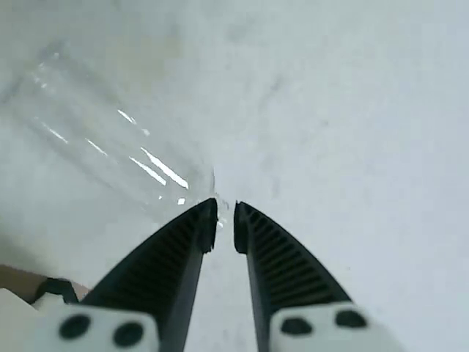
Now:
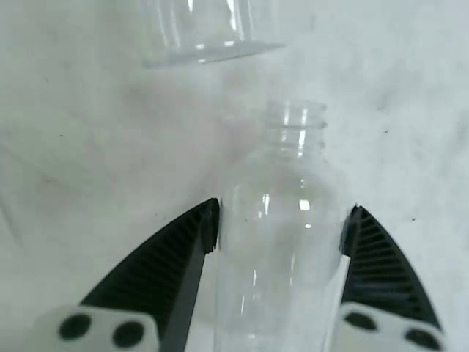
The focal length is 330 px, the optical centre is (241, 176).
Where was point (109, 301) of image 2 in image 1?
on the gripper
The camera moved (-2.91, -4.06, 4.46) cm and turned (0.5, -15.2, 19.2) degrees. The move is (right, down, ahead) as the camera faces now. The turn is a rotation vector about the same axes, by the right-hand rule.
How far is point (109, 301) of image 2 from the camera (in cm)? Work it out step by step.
In image 1: it moves with the camera, so can't triangulate
Estimated depth ≈ 8.4 cm
